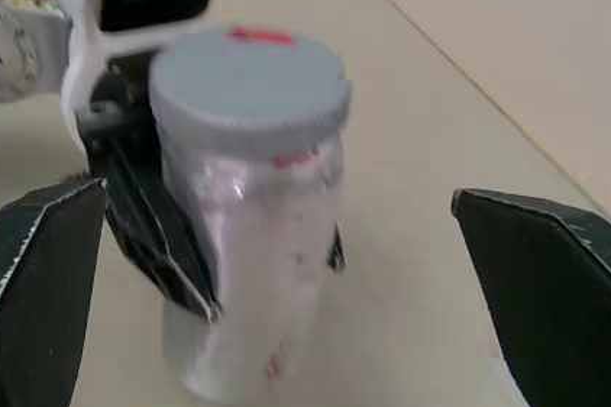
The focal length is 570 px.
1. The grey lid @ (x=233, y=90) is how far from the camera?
The depth is 14.2 cm.
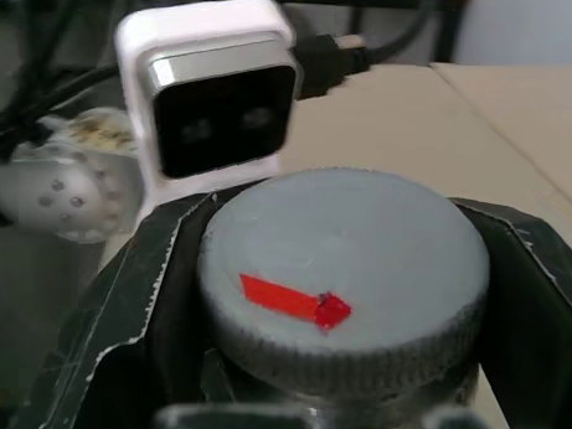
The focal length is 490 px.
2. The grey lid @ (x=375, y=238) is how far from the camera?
The depth is 7.6 cm.
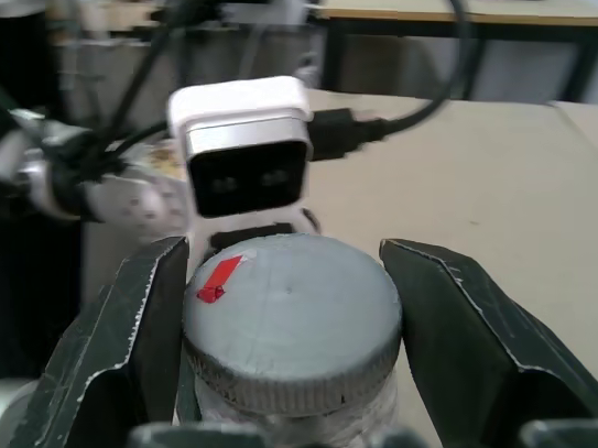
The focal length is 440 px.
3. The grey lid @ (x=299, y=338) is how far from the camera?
The depth is 7.9 cm.
